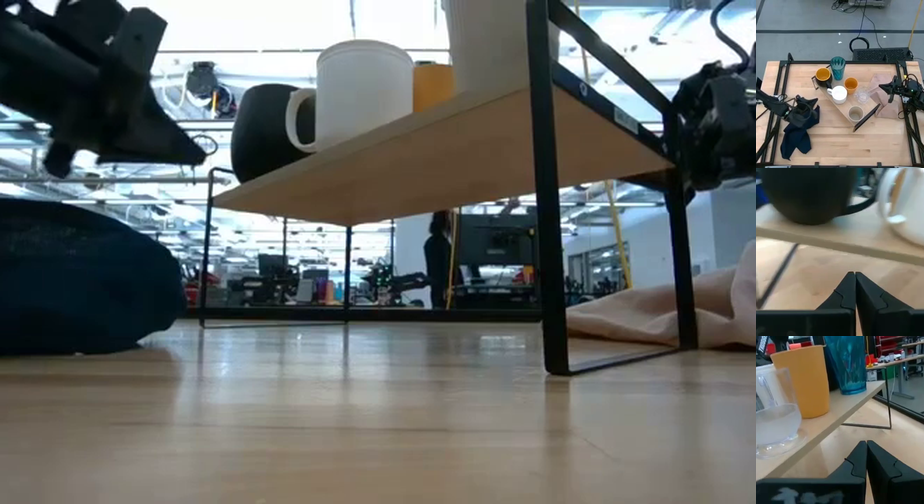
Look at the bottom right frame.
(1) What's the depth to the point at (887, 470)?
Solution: 6.2 centimeters
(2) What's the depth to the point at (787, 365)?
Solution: 21.8 centimeters
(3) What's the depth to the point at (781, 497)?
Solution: 3.7 centimeters
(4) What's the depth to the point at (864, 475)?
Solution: 5.9 centimeters
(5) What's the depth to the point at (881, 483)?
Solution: 6.7 centimeters
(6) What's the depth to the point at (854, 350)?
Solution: 30.7 centimeters
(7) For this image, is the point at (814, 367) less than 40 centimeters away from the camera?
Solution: yes
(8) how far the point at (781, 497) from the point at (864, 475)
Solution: 3.2 centimeters
